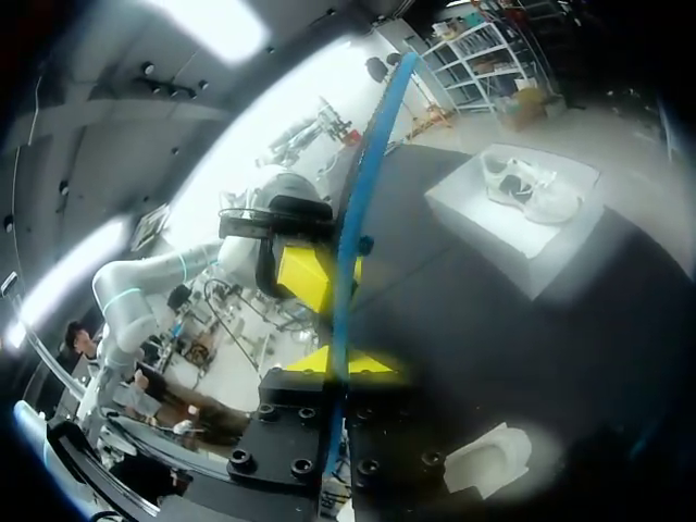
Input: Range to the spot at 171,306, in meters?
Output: It's roughly 3.393 meters from the lens.
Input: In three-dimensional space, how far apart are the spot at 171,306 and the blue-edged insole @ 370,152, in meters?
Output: Just about 4.673 meters.
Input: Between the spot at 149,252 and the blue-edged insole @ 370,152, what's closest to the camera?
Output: The blue-edged insole @ 370,152 is nearer.
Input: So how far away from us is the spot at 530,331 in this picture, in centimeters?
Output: Around 25.7 centimeters.
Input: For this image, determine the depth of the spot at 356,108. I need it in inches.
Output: Around 142.6 inches.
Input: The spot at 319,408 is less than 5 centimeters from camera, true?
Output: No
